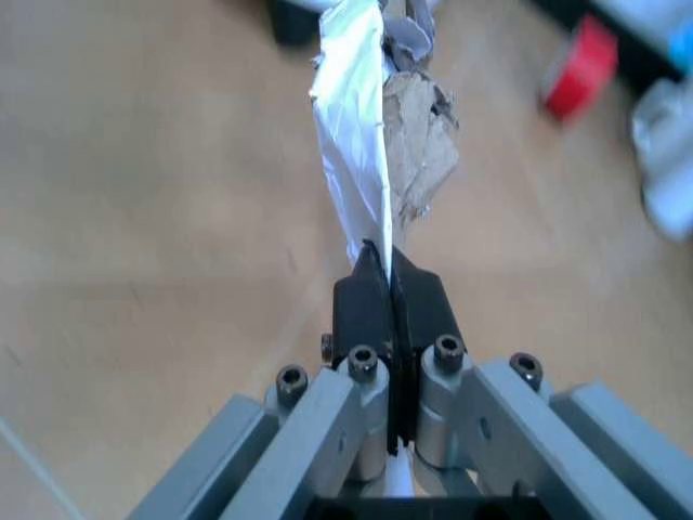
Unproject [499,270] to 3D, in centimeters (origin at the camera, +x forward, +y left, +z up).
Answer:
(39.0, -17.2, -0.6)

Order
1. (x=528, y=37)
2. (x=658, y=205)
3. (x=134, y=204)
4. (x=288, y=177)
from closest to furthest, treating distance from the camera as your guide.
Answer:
(x=134, y=204)
(x=288, y=177)
(x=658, y=205)
(x=528, y=37)

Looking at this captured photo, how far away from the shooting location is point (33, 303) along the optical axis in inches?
9.76

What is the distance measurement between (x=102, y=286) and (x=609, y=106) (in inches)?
32.02

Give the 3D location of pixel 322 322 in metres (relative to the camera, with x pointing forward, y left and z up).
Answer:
(0.304, 0.020, -0.039)

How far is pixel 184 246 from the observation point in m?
0.30

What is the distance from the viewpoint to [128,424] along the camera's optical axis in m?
0.23

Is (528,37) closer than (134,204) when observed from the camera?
No

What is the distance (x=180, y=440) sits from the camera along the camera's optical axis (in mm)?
238

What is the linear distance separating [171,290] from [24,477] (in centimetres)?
12.0

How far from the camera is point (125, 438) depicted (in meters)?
0.23

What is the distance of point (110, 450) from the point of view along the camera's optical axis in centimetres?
22.5

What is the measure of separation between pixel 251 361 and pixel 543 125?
523mm

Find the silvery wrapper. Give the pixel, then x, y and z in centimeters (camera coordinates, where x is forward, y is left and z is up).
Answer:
(362, 152), at (14.0, -0.7, 3.3)

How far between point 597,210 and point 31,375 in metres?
0.63

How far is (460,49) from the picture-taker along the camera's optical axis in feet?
1.90

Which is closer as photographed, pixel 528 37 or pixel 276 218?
pixel 276 218

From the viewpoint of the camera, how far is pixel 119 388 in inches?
9.49
